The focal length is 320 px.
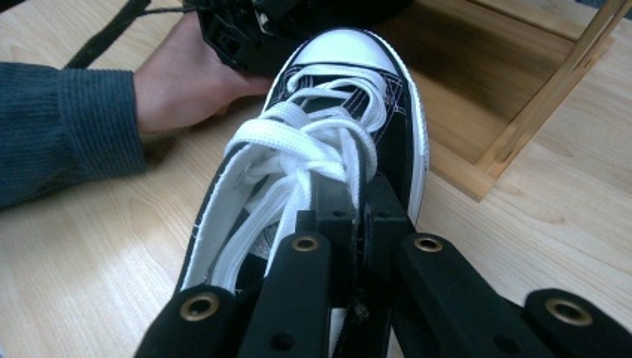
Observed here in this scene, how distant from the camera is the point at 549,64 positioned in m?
0.303

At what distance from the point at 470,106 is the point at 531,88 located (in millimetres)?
60

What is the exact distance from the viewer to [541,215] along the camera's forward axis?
0.783ft

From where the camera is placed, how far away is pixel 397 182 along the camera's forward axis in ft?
0.435

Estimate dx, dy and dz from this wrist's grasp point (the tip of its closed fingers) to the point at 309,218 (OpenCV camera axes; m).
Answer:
(-0.011, 0.003, -0.023)

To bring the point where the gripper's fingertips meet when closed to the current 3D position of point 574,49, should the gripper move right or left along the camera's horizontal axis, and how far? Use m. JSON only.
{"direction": "right", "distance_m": 0.126}

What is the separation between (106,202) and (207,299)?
0.916 feet

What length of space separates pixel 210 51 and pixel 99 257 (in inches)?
7.41

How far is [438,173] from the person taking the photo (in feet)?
0.855

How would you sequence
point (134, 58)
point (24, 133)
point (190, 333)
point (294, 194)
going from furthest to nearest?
point (134, 58), point (24, 133), point (294, 194), point (190, 333)

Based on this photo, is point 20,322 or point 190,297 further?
point 20,322

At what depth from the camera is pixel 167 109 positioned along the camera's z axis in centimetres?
24.6

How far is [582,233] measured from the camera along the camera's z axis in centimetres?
22.9

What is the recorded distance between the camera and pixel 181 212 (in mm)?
273

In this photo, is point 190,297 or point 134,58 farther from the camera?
point 134,58

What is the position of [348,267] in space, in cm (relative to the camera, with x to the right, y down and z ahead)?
(0.9, 2.3, 8.4)

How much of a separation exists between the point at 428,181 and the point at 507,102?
11.0 cm

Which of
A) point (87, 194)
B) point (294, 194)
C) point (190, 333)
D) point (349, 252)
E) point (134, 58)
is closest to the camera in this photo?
point (190, 333)

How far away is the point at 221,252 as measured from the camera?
13.0 centimetres

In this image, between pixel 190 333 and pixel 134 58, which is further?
pixel 134 58

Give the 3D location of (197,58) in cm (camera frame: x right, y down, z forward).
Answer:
(-9.0, -9.3, 24.8)

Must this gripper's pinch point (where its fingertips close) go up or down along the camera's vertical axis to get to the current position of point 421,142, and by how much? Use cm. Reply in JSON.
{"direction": "up", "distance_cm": 2.4}

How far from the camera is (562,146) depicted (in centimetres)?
26.5

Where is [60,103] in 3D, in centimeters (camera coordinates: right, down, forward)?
(-17.4, -5.2, 21.9)

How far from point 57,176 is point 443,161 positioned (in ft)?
0.997

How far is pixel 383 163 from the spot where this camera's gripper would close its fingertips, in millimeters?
36

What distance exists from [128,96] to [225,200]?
0.168 metres
